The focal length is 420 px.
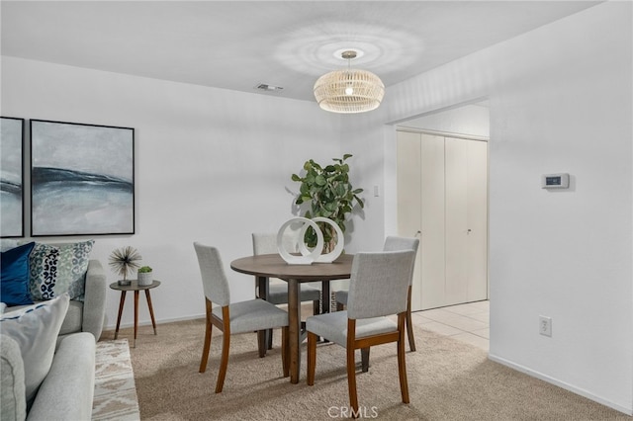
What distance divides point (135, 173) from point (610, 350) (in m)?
4.01

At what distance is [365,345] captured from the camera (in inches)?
95.0

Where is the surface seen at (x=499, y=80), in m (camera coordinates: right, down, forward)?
(1.39, -0.99, 3.20)

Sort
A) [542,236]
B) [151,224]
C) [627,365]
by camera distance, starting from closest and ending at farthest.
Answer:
[627,365]
[542,236]
[151,224]

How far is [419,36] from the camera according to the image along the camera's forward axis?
3.08 meters

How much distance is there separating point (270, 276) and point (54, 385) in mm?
1589

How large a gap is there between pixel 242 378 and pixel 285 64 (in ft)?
8.51

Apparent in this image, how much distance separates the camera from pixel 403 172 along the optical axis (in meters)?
4.59

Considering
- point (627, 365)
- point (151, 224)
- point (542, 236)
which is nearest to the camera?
point (627, 365)

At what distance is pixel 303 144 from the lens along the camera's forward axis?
5.03 meters

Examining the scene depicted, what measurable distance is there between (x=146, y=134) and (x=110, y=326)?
1.86 metres

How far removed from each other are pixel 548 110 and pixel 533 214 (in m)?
0.72

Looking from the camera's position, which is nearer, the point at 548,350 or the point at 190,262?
the point at 548,350

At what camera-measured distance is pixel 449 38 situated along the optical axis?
312cm

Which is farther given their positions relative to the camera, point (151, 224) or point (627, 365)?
point (151, 224)

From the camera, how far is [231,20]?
111 inches

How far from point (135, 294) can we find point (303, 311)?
1.87 meters

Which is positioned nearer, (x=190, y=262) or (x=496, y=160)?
(x=496, y=160)

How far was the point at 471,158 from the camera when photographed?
16.7 feet

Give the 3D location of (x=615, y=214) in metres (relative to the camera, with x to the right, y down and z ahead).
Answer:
(1.75, 0.03, 2.46)

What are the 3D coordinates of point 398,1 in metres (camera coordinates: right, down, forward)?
(0.50, -1.28, 2.57)

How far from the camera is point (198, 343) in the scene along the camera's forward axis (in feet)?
11.6

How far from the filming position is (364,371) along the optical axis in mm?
2938
